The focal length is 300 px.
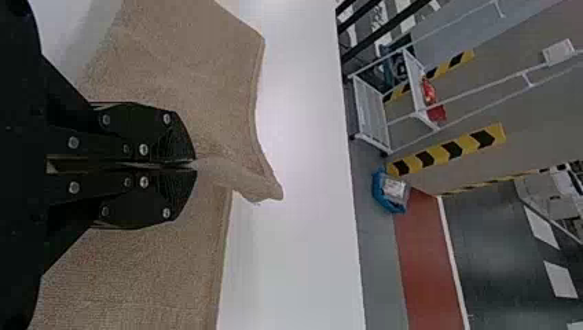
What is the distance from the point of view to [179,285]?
0.28 meters

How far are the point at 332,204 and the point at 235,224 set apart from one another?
0.18 metres

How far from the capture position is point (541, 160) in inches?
81.25

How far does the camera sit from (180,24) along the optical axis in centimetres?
38.2

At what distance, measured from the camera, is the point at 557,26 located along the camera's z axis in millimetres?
1723

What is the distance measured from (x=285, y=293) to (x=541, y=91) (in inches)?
79.18

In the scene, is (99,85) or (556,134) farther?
(556,134)

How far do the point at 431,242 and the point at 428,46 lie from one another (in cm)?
157.5

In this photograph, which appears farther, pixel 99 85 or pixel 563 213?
pixel 563 213

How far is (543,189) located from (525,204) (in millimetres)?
402

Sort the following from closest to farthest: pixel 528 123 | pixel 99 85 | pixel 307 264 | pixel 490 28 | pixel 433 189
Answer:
pixel 99 85
pixel 307 264
pixel 528 123
pixel 490 28
pixel 433 189

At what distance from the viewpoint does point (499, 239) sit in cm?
369.6

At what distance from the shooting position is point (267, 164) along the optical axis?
374 millimetres

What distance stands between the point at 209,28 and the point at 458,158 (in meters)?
2.05

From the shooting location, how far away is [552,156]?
2.01 m

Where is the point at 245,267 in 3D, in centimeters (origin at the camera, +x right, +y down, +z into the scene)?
(-5.7, 11.6, 33.4)

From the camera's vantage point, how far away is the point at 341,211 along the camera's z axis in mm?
481

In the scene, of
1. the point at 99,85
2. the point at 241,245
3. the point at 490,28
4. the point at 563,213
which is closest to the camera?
the point at 99,85

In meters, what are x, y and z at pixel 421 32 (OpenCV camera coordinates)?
(1.030, -1.079, 2.434)

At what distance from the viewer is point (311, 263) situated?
40.1 cm

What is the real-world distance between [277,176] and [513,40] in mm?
2187

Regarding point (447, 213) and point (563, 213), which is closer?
point (447, 213)

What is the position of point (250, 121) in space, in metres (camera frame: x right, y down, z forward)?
(-0.059, -0.055, 0.393)
